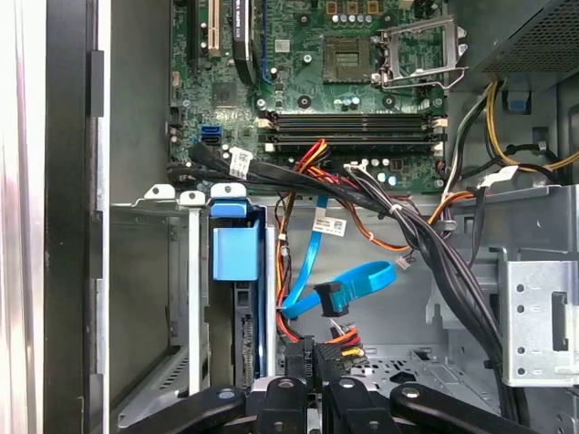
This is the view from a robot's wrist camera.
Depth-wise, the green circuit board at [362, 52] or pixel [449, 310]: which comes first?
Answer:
pixel [449, 310]
